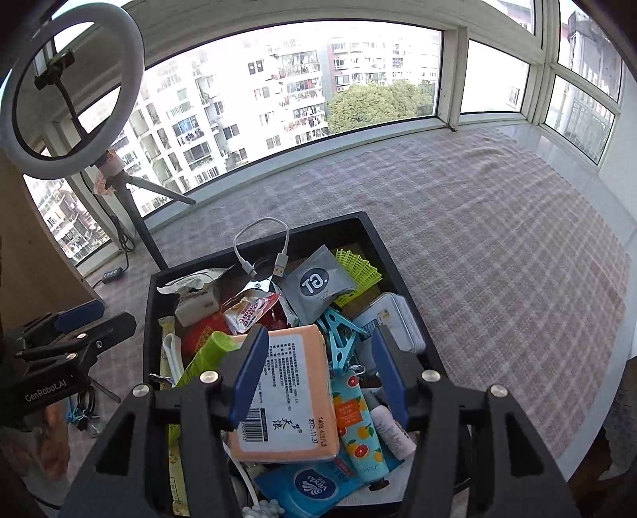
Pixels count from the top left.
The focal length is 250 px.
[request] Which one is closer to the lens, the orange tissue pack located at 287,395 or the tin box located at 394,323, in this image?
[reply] the orange tissue pack
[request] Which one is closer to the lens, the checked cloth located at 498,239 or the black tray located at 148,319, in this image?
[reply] the black tray
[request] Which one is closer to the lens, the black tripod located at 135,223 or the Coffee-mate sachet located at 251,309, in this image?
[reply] the Coffee-mate sachet
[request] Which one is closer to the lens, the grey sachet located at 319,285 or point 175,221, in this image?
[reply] the grey sachet located at 319,285
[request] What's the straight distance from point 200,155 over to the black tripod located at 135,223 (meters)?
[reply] 0.196 meters
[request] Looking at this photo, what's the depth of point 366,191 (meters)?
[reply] 0.413 meters
